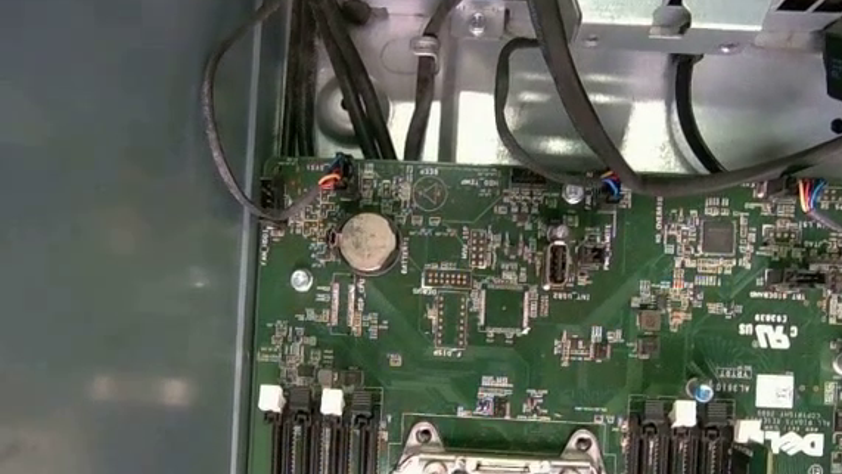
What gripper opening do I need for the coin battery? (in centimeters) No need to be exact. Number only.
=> 2
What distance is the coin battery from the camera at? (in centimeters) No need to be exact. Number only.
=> 20
